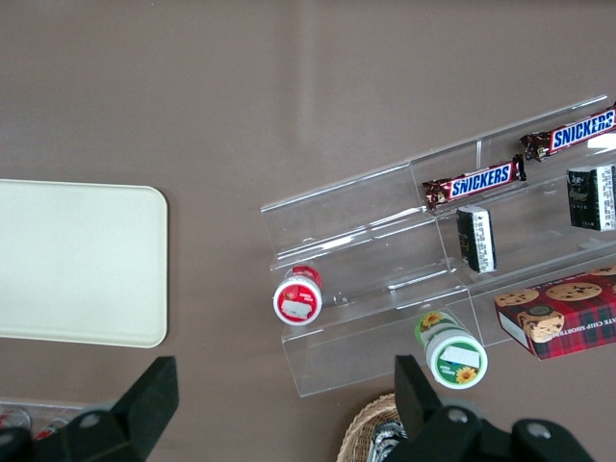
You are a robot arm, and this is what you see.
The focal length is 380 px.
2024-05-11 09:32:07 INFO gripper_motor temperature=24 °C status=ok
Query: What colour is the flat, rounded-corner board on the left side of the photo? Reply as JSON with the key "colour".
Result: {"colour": "white"}
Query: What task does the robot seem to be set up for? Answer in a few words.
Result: sorting or arranging snack items
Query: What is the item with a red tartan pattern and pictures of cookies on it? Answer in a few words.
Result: a box of cookies
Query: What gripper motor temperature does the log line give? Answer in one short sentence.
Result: The gripper motor temperature is 24 °C.
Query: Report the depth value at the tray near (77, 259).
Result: 0.618 m.
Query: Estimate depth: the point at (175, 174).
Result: 0.589 m.
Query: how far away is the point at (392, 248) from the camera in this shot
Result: 0.583 m.
